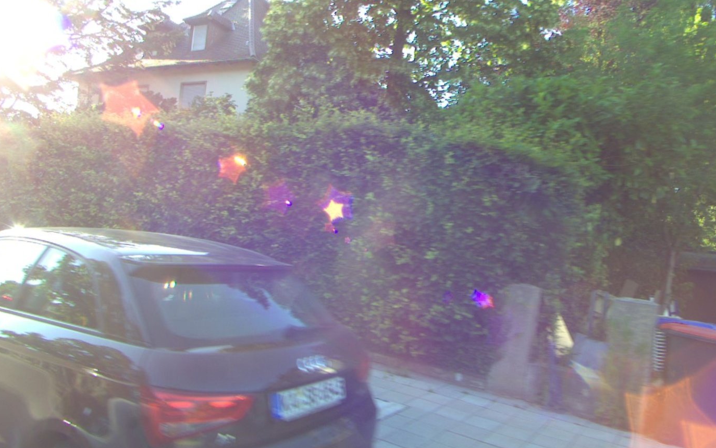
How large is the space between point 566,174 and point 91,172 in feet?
25.6

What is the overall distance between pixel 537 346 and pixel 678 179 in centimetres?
389

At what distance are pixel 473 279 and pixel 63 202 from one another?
823cm

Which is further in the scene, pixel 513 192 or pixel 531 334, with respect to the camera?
pixel 513 192

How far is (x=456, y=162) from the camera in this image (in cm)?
584

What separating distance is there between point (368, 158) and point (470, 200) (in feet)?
4.30

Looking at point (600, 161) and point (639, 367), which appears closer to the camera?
point (639, 367)

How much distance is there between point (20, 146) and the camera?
442 inches

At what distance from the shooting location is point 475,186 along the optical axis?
562cm

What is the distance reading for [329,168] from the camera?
6656 mm

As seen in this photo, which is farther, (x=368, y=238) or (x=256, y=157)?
(x=256, y=157)

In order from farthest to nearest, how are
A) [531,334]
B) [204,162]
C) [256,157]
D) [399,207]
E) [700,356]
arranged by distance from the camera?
[204,162]
[256,157]
[399,207]
[531,334]
[700,356]

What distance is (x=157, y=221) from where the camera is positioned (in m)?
8.58

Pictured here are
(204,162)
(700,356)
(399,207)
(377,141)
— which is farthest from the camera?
(204,162)

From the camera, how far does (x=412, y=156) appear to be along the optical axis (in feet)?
20.2

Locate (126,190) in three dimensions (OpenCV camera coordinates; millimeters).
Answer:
(-3942, -531, 9095)

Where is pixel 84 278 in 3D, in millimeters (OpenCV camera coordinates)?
(-1402, 273, 2711)

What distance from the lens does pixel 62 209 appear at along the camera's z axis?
32.5 ft

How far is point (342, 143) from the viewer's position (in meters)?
6.68

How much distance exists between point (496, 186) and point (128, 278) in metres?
4.41

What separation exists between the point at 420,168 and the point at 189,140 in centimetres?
422

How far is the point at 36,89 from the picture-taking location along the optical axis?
17803mm

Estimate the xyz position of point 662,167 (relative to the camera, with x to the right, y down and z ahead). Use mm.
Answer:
(4107, -740, 6810)
